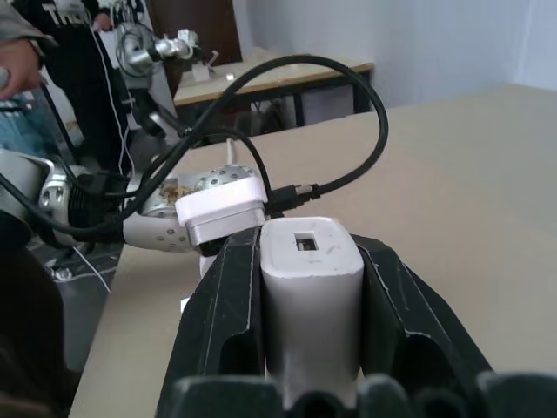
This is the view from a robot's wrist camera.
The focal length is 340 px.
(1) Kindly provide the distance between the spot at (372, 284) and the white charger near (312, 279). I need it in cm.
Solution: 1.2 cm
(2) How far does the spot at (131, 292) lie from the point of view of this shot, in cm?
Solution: Estimated at 35.1 cm.
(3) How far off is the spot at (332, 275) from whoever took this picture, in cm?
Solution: Roughly 6.8 cm.
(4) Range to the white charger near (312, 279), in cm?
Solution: Approximately 6.8 cm.
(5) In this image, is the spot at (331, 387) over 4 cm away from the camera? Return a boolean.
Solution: true
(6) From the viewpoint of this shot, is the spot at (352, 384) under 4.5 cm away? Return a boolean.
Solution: false
